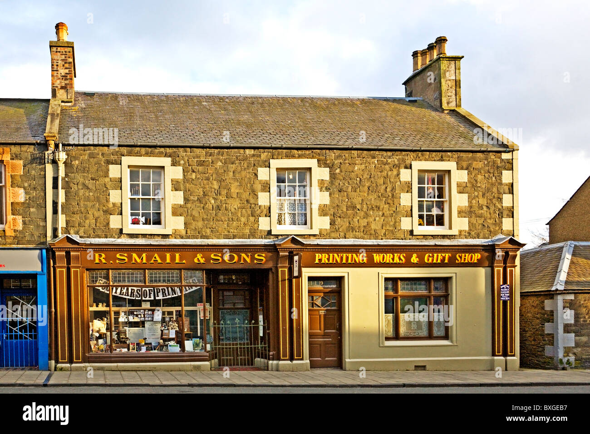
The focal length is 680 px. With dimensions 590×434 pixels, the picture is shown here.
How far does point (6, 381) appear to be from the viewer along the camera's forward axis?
15078mm

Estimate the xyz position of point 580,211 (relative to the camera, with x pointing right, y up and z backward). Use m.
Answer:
(11.69, 0.21, -27.64)

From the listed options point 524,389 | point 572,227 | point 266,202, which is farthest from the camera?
point 572,227

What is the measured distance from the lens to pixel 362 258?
1873 cm

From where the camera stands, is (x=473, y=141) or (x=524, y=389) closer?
(x=524, y=389)

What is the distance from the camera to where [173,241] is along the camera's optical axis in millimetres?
17891

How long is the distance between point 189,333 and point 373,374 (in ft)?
16.6

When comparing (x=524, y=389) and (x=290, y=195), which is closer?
(x=524, y=389)

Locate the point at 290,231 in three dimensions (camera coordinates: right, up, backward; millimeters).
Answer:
(-131, -407, -18625)

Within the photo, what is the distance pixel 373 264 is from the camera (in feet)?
61.7

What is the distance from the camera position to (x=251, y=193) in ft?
60.9

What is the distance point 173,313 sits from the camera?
18.1 m

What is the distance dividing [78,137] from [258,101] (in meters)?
5.91

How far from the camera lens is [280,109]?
69.2 feet

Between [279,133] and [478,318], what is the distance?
7764mm

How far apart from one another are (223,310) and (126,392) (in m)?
5.59

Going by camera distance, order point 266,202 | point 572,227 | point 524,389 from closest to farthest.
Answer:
point 524,389 → point 266,202 → point 572,227

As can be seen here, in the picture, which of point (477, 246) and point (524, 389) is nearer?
point (524, 389)

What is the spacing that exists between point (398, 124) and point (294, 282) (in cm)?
611

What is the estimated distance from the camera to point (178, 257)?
18.0 meters

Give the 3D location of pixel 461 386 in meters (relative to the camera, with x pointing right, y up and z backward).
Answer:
(3.93, -4.00, -15.92)

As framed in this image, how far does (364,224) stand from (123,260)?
6626 mm

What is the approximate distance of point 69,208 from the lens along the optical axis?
58.0 ft
